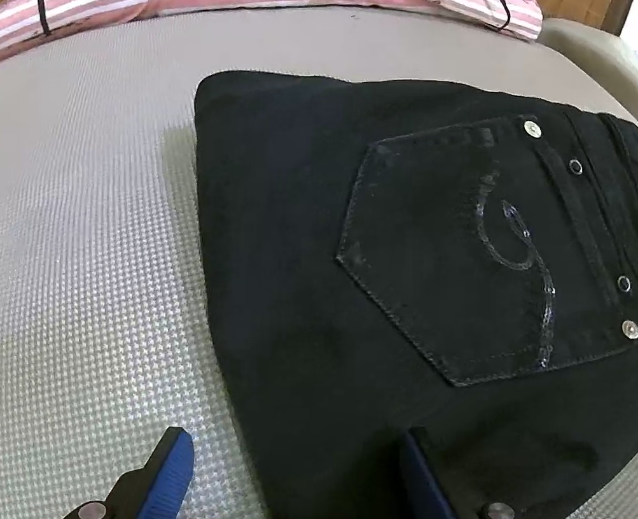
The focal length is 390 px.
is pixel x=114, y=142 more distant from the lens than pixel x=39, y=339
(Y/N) Y
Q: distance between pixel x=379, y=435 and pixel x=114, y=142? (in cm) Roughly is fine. 21
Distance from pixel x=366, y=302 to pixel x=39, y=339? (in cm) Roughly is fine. 13
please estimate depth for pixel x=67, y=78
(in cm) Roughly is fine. 26
